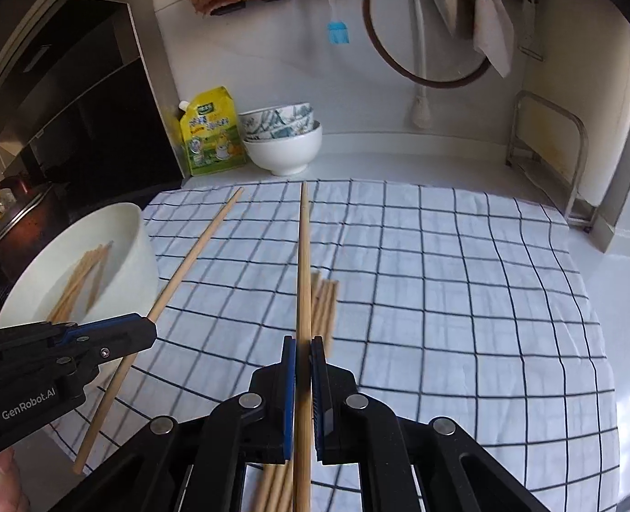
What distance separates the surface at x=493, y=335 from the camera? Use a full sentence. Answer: The depth of the surface at x=493, y=335 is 20 centimeters.
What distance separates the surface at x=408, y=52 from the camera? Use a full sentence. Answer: The depth of the surface at x=408, y=52 is 37 centimeters.
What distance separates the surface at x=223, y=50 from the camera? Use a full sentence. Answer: The depth of the surface at x=223, y=50 is 41 centimeters.
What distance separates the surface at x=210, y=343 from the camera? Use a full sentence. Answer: The depth of the surface at x=210, y=343 is 23 centimeters.
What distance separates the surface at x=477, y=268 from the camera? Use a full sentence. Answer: The depth of the surface at x=477, y=268 is 26 centimeters.
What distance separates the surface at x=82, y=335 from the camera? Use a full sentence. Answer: The depth of the surface at x=82, y=335 is 10 centimeters.
